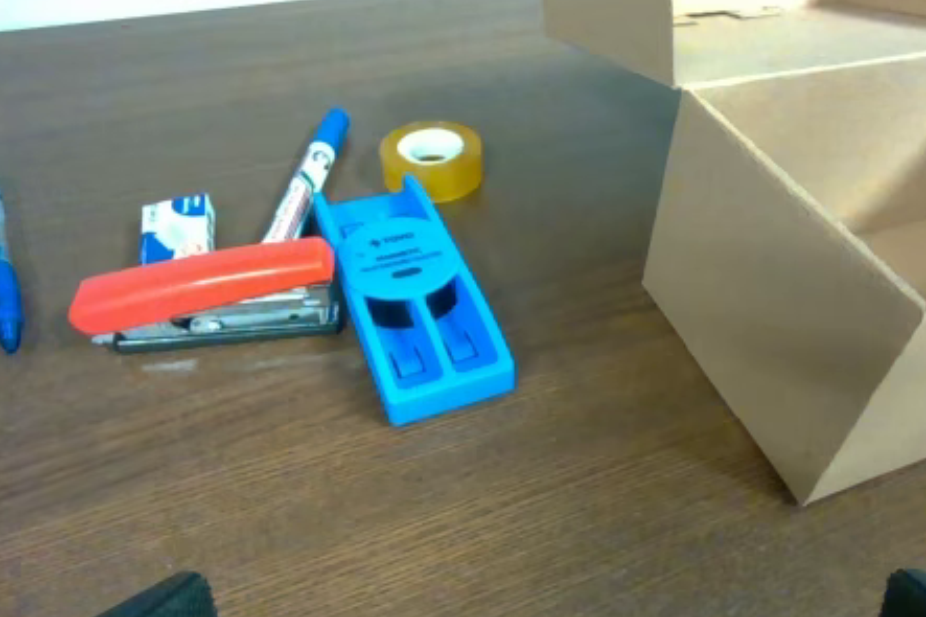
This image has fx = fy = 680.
Trimming the picture from its left side, which would disappear sooner: the yellow tape roll or the stapler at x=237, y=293?
(1) the stapler (2) the yellow tape roll
=> (1)
Is the horizontal gap from the stapler to the left edge bigger than half the image width?
(1) yes (2) no
=> (2)
Is the statement 'the yellow tape roll is to the right of the gripper, as the camera sees it' true or false?
(1) false (2) true
=> (1)
If y grows downward from the top of the photo, does the stapler have a bigger y than the yellow tape roll?
(1) no (2) yes
=> (2)
